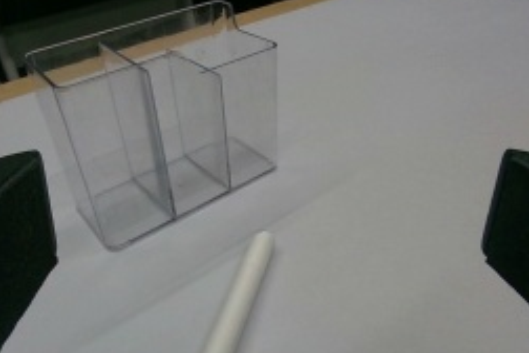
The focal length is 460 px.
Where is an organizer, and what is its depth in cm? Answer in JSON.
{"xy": [158, 87], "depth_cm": 22.6}
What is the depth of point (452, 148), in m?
0.322
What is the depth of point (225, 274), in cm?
24.4
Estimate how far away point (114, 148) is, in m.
0.231
